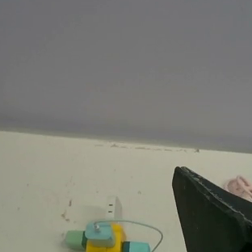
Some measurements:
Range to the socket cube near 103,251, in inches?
21 in, roughly.
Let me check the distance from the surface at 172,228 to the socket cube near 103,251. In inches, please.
roughly 8 in
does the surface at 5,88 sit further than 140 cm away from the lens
No.
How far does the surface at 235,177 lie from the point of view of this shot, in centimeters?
Approximately 80 cm.
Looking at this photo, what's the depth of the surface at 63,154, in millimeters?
763 mm.
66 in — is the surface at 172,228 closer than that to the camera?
Yes.
